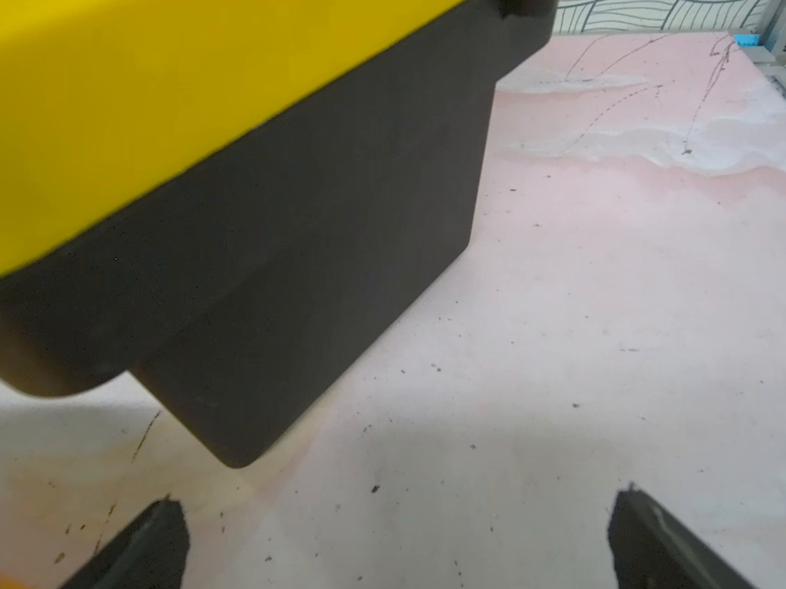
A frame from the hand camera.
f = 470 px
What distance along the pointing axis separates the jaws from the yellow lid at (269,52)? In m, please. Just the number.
0.019
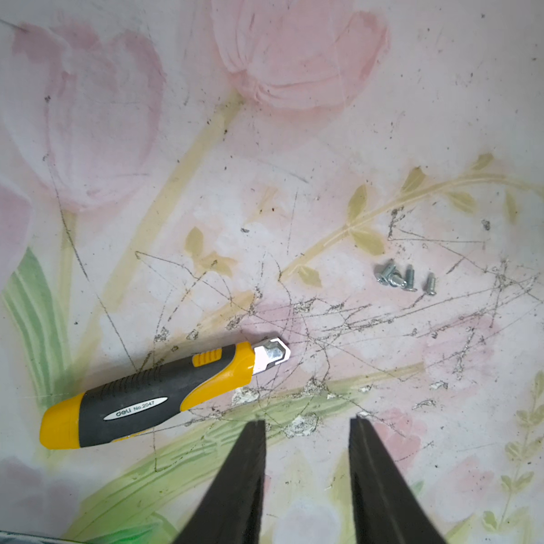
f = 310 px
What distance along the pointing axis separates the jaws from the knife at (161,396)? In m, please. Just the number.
0.077
